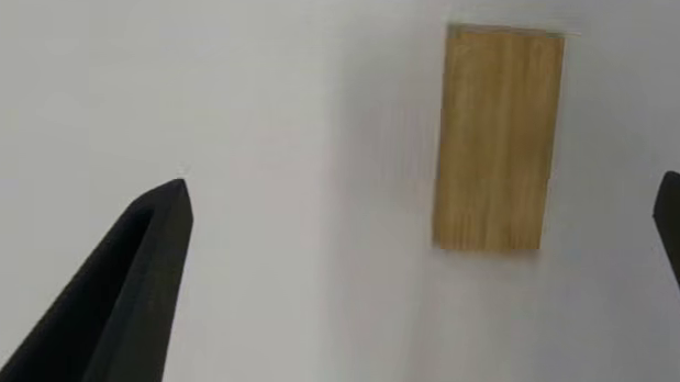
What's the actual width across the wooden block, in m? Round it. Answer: Somewhere near 0.03 m.
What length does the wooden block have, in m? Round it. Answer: Probably 0.06 m.
